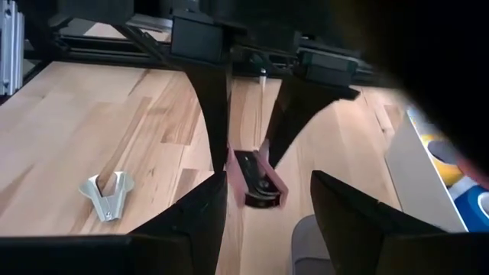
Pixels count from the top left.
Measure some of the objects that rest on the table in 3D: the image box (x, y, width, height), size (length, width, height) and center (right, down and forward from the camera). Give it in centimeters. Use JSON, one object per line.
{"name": "silver metal staple remover", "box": [79, 171, 55, 51], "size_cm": [4.9, 4.6, 2.6], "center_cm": [-15.0, 6.9, 28.3]}

